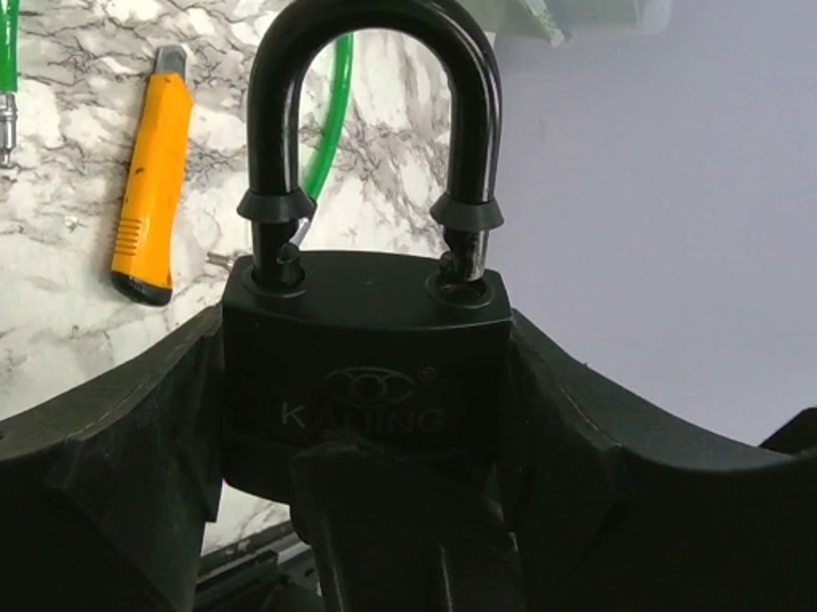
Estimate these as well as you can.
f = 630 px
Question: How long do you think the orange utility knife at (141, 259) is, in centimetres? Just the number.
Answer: 14.0

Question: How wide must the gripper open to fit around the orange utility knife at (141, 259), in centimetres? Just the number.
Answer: 2.8

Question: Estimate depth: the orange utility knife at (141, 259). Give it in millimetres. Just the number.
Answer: 328

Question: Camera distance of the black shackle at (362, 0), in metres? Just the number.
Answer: 0.092

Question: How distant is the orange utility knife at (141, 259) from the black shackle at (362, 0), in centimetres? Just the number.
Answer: 27.2

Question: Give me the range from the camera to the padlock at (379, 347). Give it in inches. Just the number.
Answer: 4.3

